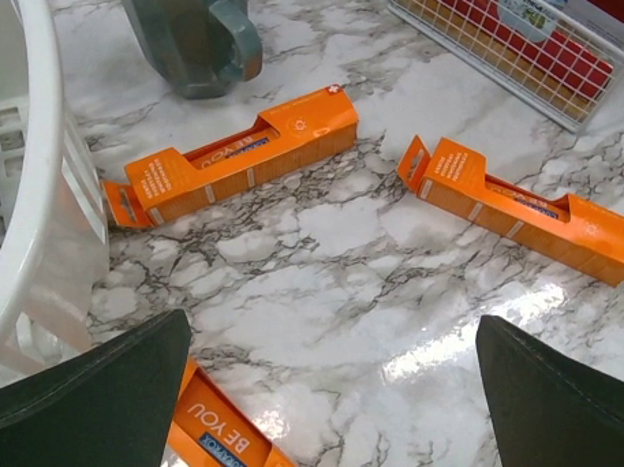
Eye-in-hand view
Would the white dish basket near column 25, row 268 sit on the right once the photo is rotated through 180 degrees?
Options: no | yes
yes
Suppose you stand behind the camera facing the same way. Which shoulder, left or right, is the orange box near column 571, row 230 closer to?
Options: left | right
right
